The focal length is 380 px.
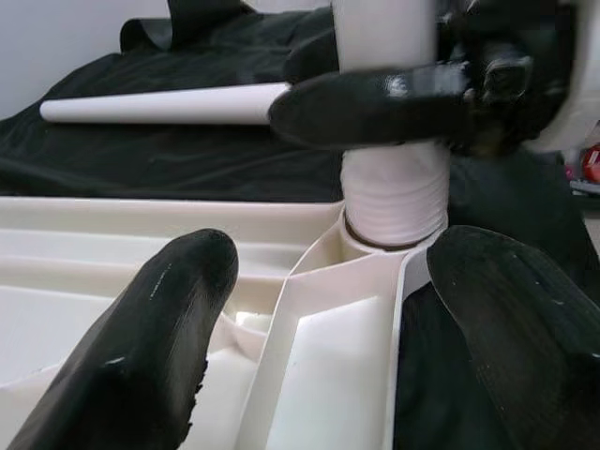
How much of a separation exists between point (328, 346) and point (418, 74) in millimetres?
118

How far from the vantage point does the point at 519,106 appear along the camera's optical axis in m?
0.125

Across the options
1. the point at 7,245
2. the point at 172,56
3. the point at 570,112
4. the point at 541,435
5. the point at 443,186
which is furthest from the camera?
the point at 172,56

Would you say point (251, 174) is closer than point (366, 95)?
No

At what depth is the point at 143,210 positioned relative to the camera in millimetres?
244

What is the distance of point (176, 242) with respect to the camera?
8.4cm

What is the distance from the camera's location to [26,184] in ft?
1.069

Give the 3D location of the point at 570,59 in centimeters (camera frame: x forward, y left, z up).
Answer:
(11.6, -8.2, 5.0)

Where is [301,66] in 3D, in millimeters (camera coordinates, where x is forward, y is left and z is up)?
(182, 1, 75)

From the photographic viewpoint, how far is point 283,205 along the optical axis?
0.740 feet

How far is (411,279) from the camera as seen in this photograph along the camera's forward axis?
18.9cm

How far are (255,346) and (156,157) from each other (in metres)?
0.224

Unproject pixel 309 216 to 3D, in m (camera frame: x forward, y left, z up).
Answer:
(0.220, -0.003, 0.004)

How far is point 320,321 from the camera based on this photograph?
0.596 ft

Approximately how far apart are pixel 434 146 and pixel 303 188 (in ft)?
0.431

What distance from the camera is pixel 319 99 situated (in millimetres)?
137

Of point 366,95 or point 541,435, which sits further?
point 366,95

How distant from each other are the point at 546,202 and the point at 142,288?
241 millimetres

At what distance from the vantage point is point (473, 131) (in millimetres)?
132

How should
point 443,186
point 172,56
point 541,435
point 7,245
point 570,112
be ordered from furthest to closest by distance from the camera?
point 172,56 > point 7,245 > point 443,186 > point 570,112 > point 541,435

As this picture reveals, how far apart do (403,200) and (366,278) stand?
0.142 ft

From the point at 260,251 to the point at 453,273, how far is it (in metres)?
0.153
